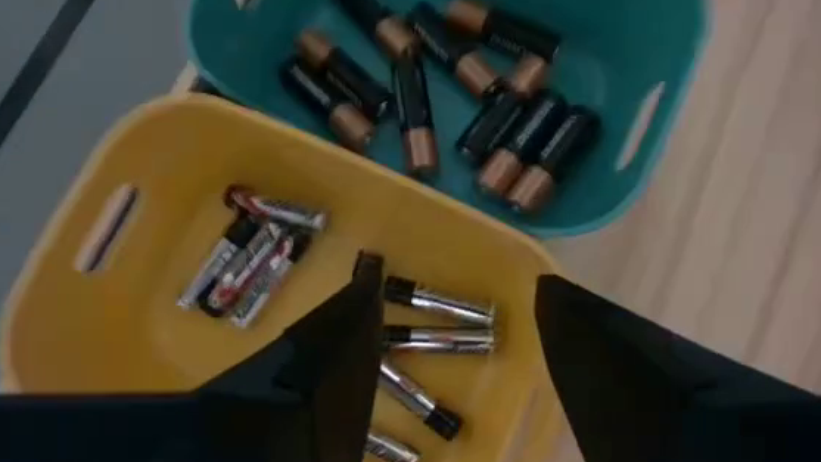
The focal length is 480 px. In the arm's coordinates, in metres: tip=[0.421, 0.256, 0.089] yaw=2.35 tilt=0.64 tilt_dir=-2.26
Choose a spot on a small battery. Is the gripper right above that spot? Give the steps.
Small battery: pixel (406, 292)
Where the gripper would land: (456, 315)
Gap right in the picture: about -0.018 m
Gap up in the picture: about 0.008 m
Picture right, in the arm's axes = (cos(yaw), sin(yaw)) = (cos(2.35), sin(2.35)) = (-0.703, 0.711)
Picture up, in the arm's axes = (-sin(yaw), cos(yaw)) = (-0.711, -0.703)
Move = gap right * picture right + gap up * picture up = -0.018 * (-0.703, 0.711) + 0.008 * (-0.711, -0.703) = (0.007, -0.018) m
New position = tip + move = (0.421, 0.256) + (0.007, -0.018) = (0.428, 0.238) m
Length of the move = sqrt(0.007^2 + (-0.018)^2) = 0.019 m
Lined up (within 0.02 m)? 0.019 < 0.02, so yes
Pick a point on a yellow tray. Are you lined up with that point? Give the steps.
Yellow tray: pixel (98, 335)
Where the gripper would land: (456, 315)
Gap right in the picture: about -0.122 m
Gap up in the picture: about -0.009 m
Picture right, in the arm's axes = (cos(yaw), sin(yaw)) = (cos(2.35), sin(2.35)) = (-0.703, 0.711)
Picture up, in the arm's axes = (-sin(yaw), cos(yaw)) = (-0.711, -0.703)
Move = gap right * picture right + gap up * picture up = -0.122 * (-0.703, 0.711) + (-0.009) * (-0.711, -0.703) = (0.092, -0.080) m
New position = tip + move = (0.421, 0.256) + (0.092, -0.080) = (0.513, 0.176) m
Length of the move = sqrt(0.092^2 + (-0.080)^2) = 0.122 m
Lined up (within 0.02 m)? 0.122 >= 0.02, so no
